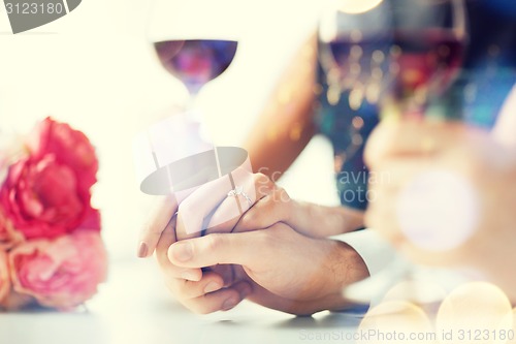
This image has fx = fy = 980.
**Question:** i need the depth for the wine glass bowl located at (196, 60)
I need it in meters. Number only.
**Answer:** 0.900

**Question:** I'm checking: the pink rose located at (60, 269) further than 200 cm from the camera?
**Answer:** No.

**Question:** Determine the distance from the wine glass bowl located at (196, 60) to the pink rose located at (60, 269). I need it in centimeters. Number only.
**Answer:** 23.0

